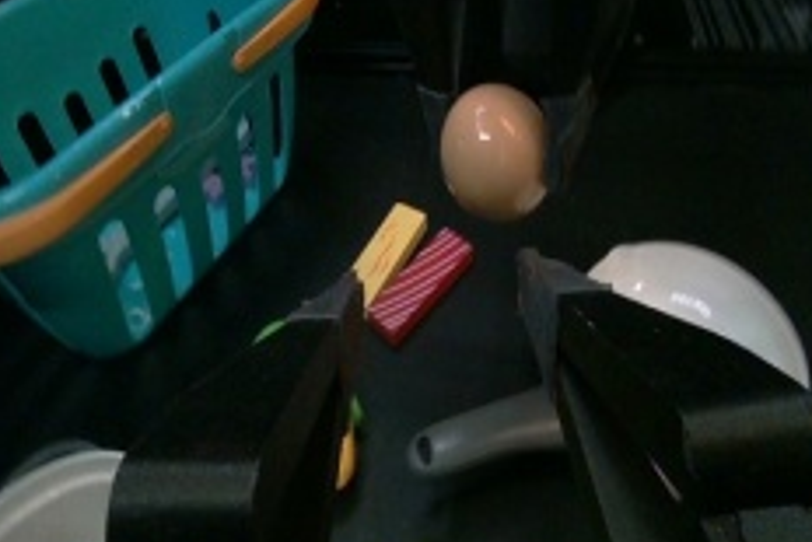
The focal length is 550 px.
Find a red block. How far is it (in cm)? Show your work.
Location: (446, 257)
Edges: (378, 330), (464, 238)
Size in the image = √((464 - 378)² + (330 - 238)²) = 126 px
Real size ≈ 7.9 cm
Distance from the camera = focal length · real size / size in the image = 550 · 7.9 / 126 = 34.5 cm
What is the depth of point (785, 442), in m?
0.072
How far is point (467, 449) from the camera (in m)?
0.262
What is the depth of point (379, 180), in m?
0.447
